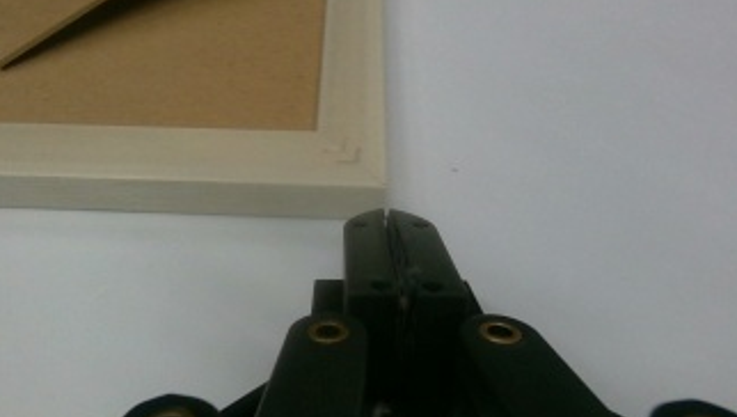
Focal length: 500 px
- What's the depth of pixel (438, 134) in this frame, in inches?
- ~7.7 inches.
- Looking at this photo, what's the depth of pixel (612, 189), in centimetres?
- ~18.6 centimetres.
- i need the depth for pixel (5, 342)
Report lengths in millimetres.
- ~137 millimetres.
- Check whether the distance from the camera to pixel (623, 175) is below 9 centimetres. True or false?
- False.
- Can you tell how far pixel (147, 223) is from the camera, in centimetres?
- ~16.3 centimetres.
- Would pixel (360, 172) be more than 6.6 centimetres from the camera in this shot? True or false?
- True.
